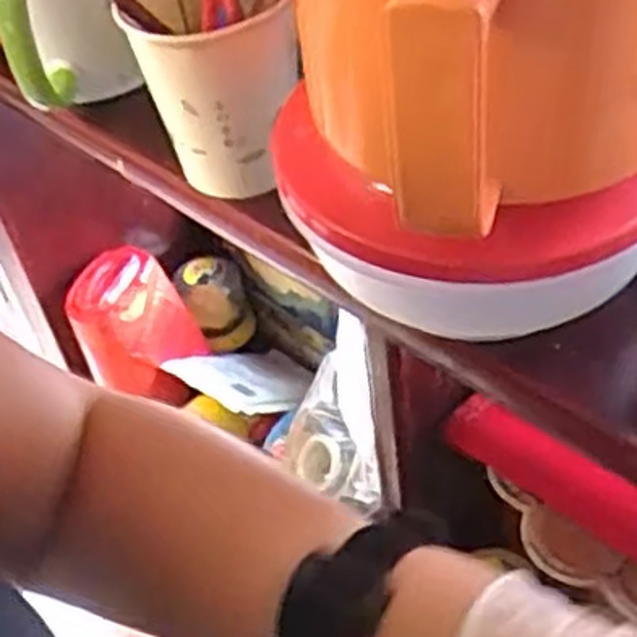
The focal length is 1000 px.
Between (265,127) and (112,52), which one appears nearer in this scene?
(265,127)

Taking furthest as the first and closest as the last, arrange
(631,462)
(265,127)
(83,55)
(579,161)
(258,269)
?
(258,269) > (83,55) > (265,127) > (631,462) > (579,161)

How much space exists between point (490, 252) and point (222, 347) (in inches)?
17.75

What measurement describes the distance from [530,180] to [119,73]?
0.283 m

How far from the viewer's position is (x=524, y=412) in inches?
14.57

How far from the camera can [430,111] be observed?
10.02 inches

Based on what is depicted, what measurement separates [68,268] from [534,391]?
42.6 centimetres

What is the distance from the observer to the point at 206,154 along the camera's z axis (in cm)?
43.4

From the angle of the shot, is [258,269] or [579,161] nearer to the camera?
[579,161]

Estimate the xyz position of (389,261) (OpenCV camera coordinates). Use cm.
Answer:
(2.3, -1.8, 32.3)

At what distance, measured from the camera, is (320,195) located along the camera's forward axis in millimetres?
342

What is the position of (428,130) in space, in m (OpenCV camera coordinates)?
(0.029, -0.048, 0.259)

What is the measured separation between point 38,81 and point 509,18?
0.285 meters

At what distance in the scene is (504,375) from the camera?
1.216 feet

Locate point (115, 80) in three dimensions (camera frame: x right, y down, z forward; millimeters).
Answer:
(-101, -119, 519)

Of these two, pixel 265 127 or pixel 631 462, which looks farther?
pixel 265 127

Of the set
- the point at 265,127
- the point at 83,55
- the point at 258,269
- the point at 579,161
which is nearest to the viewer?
the point at 579,161

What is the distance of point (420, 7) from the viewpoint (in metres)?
0.231

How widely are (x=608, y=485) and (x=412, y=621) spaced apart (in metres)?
0.159

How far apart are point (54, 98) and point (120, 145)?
0.036 m

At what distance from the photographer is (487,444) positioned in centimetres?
45.2

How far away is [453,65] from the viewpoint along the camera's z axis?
0.239 metres

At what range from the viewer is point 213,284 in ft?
2.378
